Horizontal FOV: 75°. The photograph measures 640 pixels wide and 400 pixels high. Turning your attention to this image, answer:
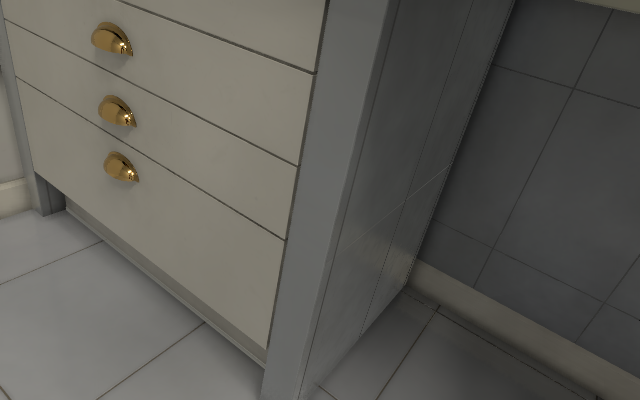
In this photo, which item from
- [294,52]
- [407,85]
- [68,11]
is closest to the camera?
[294,52]

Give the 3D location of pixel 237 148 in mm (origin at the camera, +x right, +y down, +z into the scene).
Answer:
(-121, -75, 611)

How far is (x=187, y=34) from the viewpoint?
1.938ft

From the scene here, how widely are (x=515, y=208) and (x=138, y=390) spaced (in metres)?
0.881

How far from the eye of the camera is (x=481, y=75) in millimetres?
857

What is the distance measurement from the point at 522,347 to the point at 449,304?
0.200m

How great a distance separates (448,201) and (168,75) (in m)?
0.712

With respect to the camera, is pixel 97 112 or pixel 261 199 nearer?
pixel 261 199

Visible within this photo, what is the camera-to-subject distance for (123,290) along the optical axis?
99.9 centimetres

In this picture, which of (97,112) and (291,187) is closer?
(291,187)

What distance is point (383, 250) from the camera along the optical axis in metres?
0.826

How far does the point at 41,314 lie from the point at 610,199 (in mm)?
1215

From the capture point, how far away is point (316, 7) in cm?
46.0

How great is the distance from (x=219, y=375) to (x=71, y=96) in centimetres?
64.1

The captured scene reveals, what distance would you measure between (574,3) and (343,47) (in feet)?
1.884

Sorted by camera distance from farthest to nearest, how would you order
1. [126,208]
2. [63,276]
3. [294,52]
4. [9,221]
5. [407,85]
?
[9,221] > [63,276] > [126,208] > [407,85] > [294,52]

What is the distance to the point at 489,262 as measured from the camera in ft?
3.402

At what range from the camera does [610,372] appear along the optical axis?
3.126ft

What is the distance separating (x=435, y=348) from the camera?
3.353 feet

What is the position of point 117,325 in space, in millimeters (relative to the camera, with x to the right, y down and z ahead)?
(-443, 275, 914)

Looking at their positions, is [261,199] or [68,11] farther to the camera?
[68,11]

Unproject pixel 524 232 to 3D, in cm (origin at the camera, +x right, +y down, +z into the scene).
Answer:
(47.2, 7.5, 96.3)

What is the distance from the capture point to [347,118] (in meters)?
0.487
